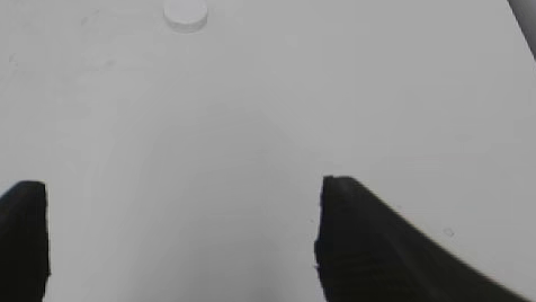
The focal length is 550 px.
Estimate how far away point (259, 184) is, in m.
0.390
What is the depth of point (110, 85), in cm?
43.3
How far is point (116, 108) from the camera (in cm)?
42.0
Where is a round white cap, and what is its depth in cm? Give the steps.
Location: (185, 11)
Edges: (164, 13), (207, 13)
Apparent span = 207 - 164 = 43 px
True span ≈ 3.7 cm
Depth = focal length * true span / apparent span = 550 * 3.7 / 43 = 47.3 cm
